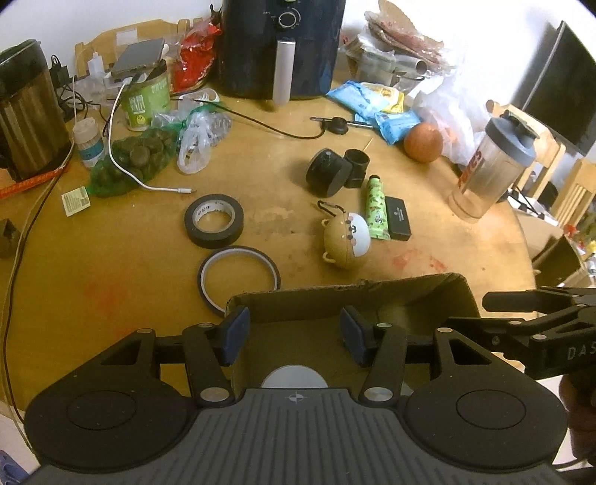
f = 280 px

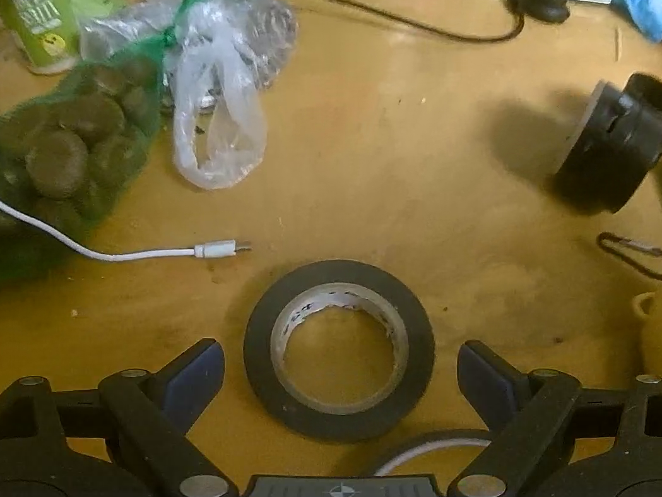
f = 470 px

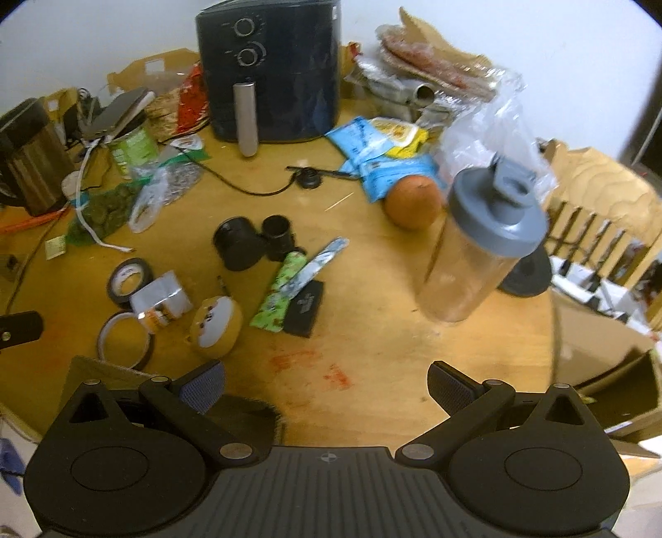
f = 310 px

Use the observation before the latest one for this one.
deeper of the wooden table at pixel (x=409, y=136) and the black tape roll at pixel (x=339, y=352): the wooden table
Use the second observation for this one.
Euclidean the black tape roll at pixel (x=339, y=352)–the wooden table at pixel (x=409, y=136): 10.1 centimetres
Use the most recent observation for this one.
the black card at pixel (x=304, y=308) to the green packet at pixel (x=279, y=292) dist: 3.4 centimetres
